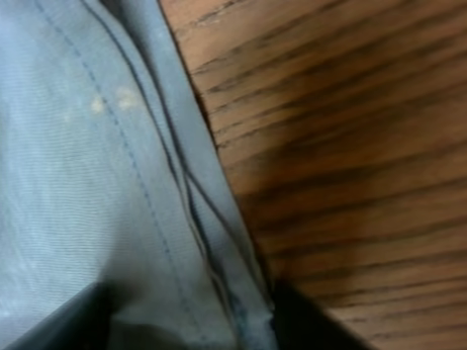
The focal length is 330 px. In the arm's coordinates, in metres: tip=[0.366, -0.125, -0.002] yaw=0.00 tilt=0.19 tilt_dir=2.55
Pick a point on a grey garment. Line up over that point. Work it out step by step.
Grey garment: at (51, 195)
Spot straight below the gripper: (190, 300)
Offset right in the picture ≈ -0.042 m
Offset up in the picture ≈ 0.029 m
Picture right, in the arm's axes = (cos(yaw), sin(yaw)) = (cos(0.00), sin(0.00)) = (1.000, 0.000)
Picture up, in the arm's axes = (-sin(yaw), cos(yaw)) = (0.000, 1.000)
Move = offset right × picture right + offset up × picture up = -0.042 × (1.000, 0.000) + 0.029 × (0.000, 1.000) = (-0.042, 0.029) m
Goal = tip + move = (0.366, -0.125) + (-0.042, 0.029) = (0.324, -0.096) m
Length of the move = √((-0.042)² + 0.029²) = 0.051 m
Lined up already (within 0.02 m)? 0.051 ≥ 0.02, so no
